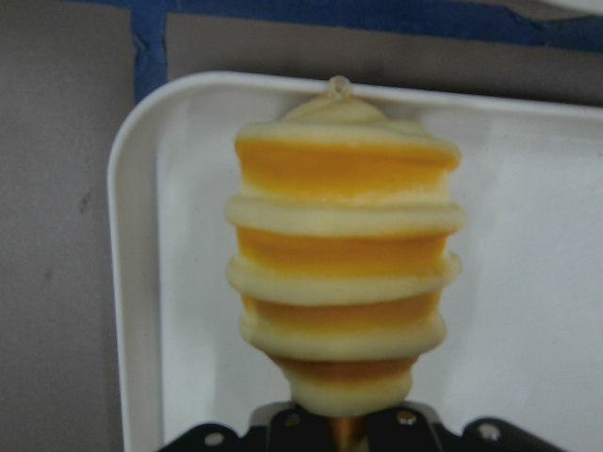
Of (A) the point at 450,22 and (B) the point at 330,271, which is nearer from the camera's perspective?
(B) the point at 330,271

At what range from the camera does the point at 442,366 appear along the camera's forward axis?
0.16 metres

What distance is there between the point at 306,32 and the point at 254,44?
1.5cm

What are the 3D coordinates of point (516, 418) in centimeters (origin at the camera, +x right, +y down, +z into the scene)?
(8.4, 7.6, 17.3)

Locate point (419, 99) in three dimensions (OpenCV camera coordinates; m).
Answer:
(0.033, -0.036, 0.124)

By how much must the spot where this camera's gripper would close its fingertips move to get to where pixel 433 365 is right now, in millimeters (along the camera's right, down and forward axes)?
(37, -5, 3)

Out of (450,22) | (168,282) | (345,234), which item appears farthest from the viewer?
(168,282)

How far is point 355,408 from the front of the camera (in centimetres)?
11.1

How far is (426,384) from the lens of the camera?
0.17m

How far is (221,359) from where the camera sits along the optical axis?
160mm

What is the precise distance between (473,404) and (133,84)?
166 mm

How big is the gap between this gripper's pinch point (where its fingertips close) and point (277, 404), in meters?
0.04

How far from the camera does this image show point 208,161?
13.5 cm

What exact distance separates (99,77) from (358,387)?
4.50 inches

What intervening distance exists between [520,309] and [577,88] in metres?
0.08

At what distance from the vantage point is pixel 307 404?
0.11 meters

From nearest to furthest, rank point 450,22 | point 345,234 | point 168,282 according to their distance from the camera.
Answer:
point 345,234, point 450,22, point 168,282

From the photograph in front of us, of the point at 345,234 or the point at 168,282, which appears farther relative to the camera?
the point at 168,282

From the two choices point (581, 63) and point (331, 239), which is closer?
point (331, 239)

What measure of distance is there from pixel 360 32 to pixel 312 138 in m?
0.04

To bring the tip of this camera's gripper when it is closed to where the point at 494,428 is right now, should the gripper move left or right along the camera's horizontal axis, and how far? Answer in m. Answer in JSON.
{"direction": "right", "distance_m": 0.034}

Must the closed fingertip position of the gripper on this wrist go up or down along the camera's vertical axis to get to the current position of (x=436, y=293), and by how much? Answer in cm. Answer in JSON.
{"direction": "up", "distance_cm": 4.0}

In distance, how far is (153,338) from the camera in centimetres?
15.5

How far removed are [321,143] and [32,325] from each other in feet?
0.42

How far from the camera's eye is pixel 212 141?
0.13 m

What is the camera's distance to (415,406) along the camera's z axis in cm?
11.9

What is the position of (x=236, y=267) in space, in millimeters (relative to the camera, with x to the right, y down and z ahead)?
(-18, 11, 116)
